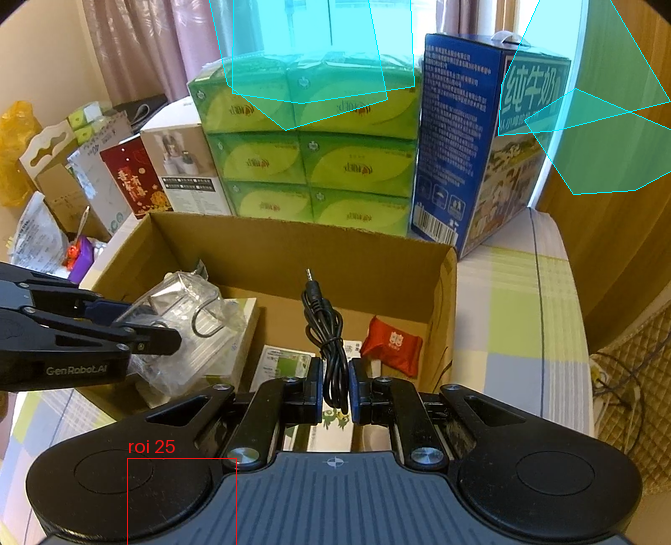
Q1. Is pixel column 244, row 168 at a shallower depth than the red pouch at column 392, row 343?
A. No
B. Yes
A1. A. No

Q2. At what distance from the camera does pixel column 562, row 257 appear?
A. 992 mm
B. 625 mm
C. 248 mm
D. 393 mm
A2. D. 393 mm

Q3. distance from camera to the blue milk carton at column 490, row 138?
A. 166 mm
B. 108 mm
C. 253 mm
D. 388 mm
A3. C. 253 mm

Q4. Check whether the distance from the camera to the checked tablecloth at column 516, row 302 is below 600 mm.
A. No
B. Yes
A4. B. Yes

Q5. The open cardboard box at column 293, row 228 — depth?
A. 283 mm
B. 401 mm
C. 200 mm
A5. A. 283 mm

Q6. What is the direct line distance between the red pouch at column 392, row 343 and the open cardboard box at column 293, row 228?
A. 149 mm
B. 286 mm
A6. A. 149 mm

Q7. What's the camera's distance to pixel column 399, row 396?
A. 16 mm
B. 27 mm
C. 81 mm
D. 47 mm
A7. C. 81 mm

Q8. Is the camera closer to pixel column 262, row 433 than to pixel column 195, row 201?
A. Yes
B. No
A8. A. Yes

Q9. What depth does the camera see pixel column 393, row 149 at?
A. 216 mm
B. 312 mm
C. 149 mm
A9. B. 312 mm

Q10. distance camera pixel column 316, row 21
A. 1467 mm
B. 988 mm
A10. B. 988 mm

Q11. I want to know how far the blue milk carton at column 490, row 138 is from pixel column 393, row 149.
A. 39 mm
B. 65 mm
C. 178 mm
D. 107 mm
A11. D. 107 mm

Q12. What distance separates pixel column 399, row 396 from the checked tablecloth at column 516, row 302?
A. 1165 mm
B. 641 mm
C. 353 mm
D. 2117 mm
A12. C. 353 mm

